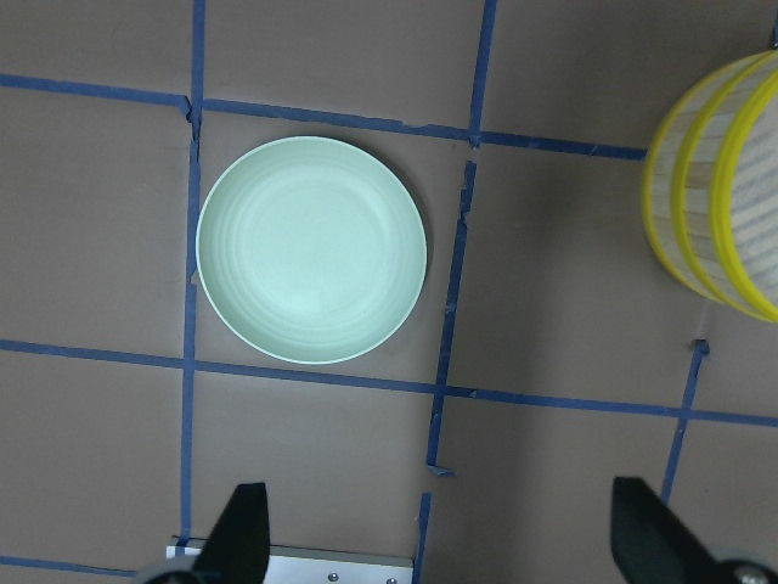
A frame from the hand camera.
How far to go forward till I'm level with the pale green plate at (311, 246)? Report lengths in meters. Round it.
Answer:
Around 0.36 m forward.
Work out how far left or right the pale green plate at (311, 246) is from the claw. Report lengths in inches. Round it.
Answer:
That's 3 in left.
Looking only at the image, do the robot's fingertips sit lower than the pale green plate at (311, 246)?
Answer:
Yes.
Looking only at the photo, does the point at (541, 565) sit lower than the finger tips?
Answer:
Yes.
